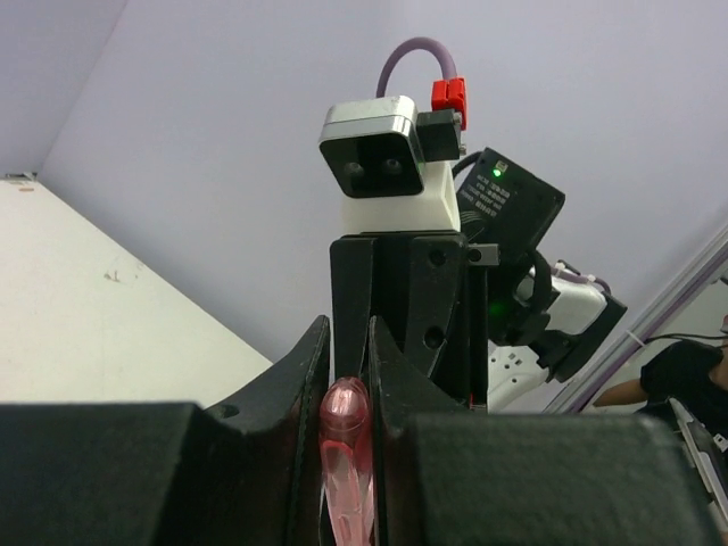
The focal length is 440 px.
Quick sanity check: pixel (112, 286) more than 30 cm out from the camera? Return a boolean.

True

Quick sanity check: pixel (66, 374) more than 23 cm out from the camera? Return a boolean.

True

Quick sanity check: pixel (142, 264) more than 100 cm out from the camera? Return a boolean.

False

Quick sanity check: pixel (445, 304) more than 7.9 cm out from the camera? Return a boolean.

True

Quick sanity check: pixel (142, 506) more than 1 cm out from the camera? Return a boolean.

True

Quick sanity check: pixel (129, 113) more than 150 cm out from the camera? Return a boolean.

False

